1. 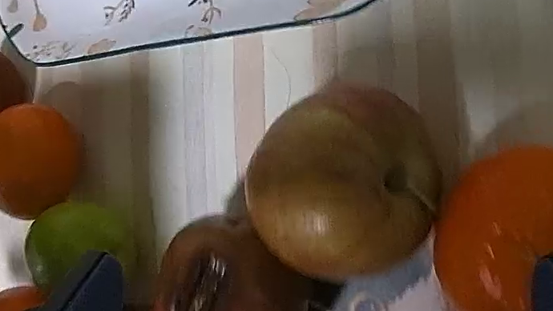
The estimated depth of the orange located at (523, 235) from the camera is 13.3 centimetres.
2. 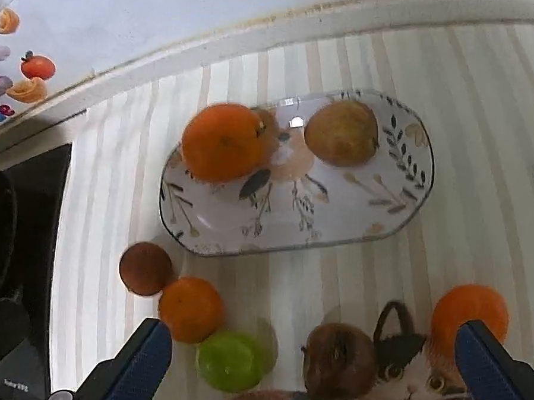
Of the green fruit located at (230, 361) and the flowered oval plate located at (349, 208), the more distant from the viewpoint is the flowered oval plate.
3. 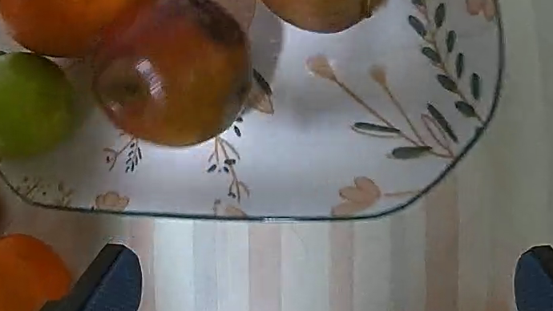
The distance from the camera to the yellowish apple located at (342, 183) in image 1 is 14.2 centimetres.
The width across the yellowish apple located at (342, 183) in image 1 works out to 6.4 centimetres.
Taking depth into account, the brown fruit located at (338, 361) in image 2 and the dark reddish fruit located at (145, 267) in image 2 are 20.3 centimetres apart.
